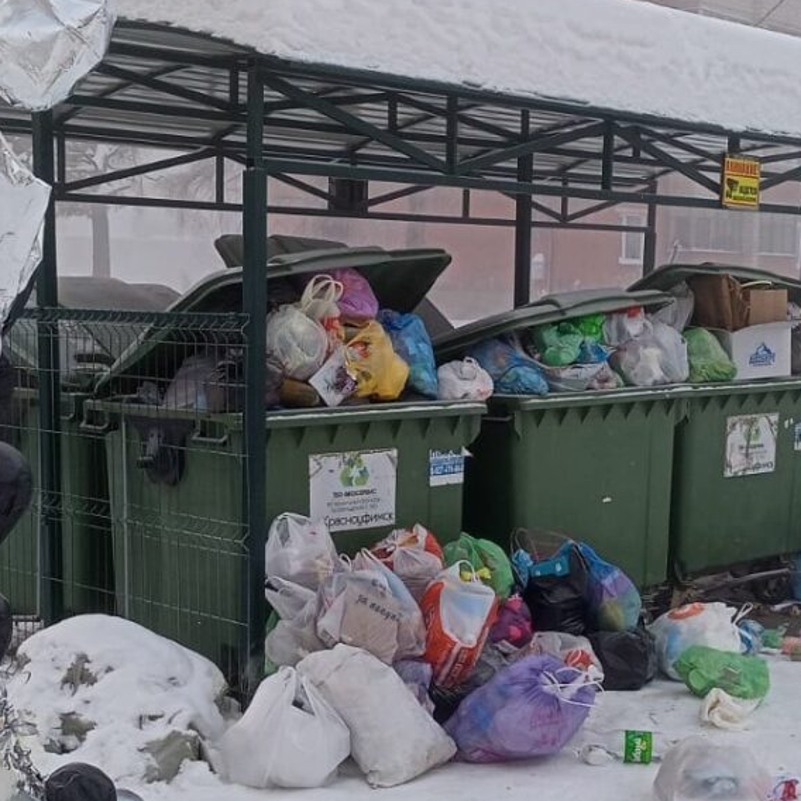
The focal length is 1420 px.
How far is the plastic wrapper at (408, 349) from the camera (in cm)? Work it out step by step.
Opposite edges: (392, 309), (432, 398)
Physical size ≈ 39.2 cm
Apparent size = √((432 − 392)² + (398 − 309)²) = 98 px
Distance from the camera = focal length × physical size / apparent size = 1420 × 39.2 / 98 = 568.0 cm
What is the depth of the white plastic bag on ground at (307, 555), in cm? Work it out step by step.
Opposite edges: (264, 555), (339, 555)
Physical size ≈ 26.7 cm
Apparent size = 339 − 264 = 75 px
Distance from the camera = focal length × physical size / apparent size = 1420 × 26.7 / 75 = 505.5 cm
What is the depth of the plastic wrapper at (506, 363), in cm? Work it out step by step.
Opposite edges: (472, 350), (549, 391)
Physical size ≈ 38.5 cm
Apparent size = √((549 − 472)² + (391 − 350)²) = 87 px
Distance from the camera = focal length × physical size / apparent size = 1420 × 38.5 / 87 = 628.4 cm
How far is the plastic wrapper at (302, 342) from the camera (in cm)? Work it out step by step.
Opposite edges: (296, 305), (296, 380)
Physical size ≈ 27.6 cm
Apparent size = 380 − 305 = 75 px
Distance from the camera = focal length × physical size / apparent size = 1420 × 27.6 / 75 = 522.6 cm
